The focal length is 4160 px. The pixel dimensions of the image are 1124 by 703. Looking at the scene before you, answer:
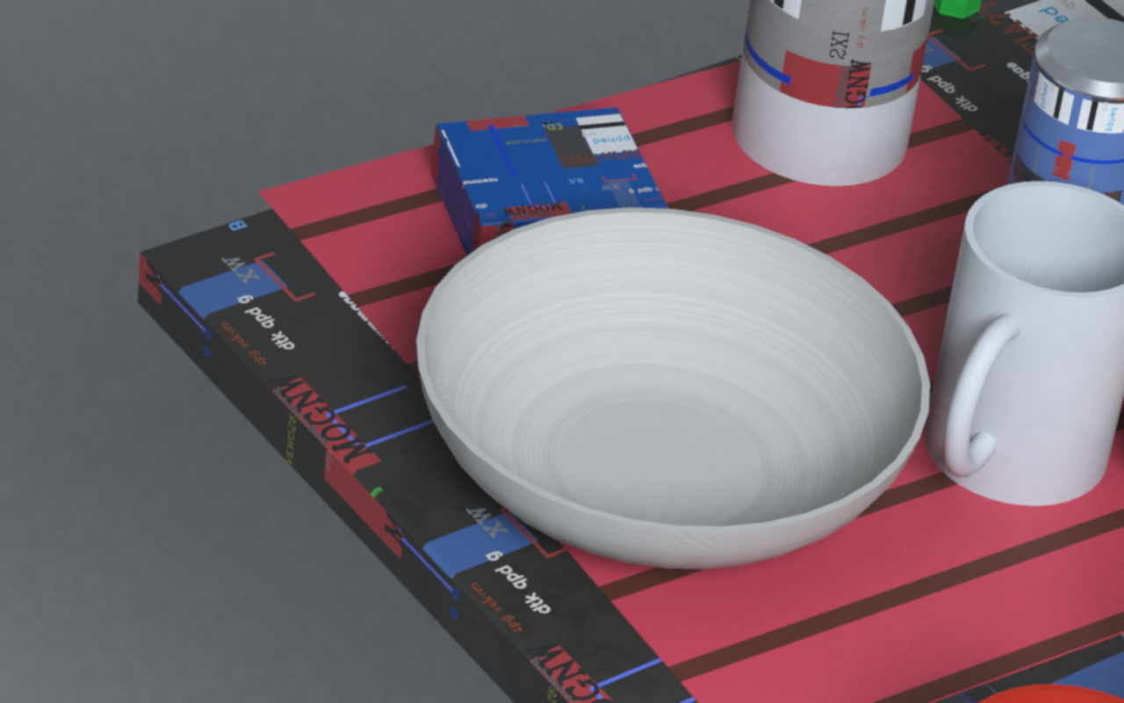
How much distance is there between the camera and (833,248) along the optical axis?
1.718 metres

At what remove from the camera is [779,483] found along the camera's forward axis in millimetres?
1588

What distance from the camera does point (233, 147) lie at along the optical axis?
3226 mm

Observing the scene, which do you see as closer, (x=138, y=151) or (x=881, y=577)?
(x=881, y=577)

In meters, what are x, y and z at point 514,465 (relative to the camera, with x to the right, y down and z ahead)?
(-0.018, 0.043, 1.577)

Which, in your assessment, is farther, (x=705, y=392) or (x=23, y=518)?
(x=23, y=518)

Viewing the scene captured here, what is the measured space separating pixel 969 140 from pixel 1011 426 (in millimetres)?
243

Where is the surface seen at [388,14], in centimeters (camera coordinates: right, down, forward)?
(-14.1, -27.5, 339.1)

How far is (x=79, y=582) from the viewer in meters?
2.817

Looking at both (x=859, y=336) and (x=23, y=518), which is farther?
(x=23, y=518)

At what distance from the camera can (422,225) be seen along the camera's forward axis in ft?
5.587

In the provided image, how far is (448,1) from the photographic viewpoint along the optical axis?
3415 mm

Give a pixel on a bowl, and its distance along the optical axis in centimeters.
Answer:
(671, 385), 162.8 centimeters

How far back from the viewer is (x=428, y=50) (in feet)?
11.010

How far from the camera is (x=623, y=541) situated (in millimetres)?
1493

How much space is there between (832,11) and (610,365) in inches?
7.26

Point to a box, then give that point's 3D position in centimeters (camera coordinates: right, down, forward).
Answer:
(536,170), at (-1.0, -7.3, 169.3)

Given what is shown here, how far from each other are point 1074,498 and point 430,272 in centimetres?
27.6

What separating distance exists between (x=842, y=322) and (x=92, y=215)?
5.226 ft
